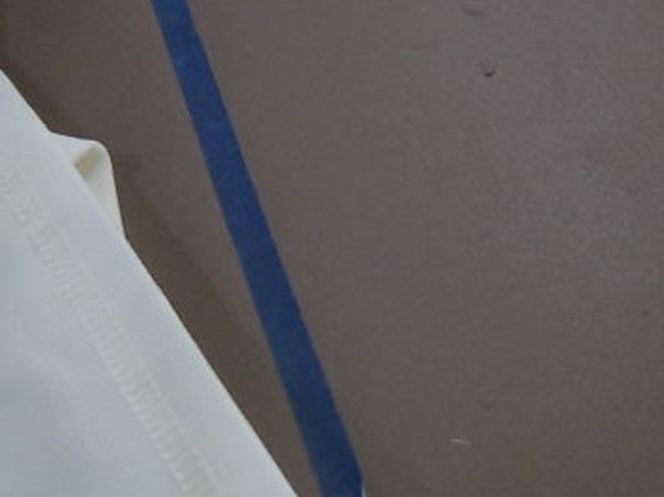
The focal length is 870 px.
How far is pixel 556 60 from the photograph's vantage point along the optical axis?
0.758 ft

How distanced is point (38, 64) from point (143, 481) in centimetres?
13.9

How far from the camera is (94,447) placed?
0.197m

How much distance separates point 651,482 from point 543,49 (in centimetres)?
11.8

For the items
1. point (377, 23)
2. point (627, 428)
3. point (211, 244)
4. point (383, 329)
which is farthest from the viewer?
point (377, 23)

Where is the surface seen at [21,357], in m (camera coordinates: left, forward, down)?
(0.075, 0.211, 0.026)

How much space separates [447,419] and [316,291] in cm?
4.6

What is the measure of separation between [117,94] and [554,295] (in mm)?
138

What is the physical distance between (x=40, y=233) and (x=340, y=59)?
93mm

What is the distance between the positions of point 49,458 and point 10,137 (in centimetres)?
9.1

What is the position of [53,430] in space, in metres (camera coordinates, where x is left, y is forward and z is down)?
(0.064, 0.201, 0.042)

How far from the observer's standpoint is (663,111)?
0.217m

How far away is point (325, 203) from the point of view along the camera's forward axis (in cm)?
22.5

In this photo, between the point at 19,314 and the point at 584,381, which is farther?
the point at 19,314

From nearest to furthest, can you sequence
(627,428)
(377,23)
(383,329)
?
1. (627,428)
2. (383,329)
3. (377,23)

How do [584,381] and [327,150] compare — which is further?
[327,150]

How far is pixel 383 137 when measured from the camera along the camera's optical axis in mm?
231

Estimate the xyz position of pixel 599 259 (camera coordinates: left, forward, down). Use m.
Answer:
(-0.063, 0.202, 0.003)

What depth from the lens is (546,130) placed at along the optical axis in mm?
221

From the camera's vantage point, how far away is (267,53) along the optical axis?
25.2 cm

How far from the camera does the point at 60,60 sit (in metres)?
0.267

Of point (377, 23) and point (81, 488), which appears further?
point (377, 23)

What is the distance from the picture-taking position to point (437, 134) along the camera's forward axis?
0.228 metres
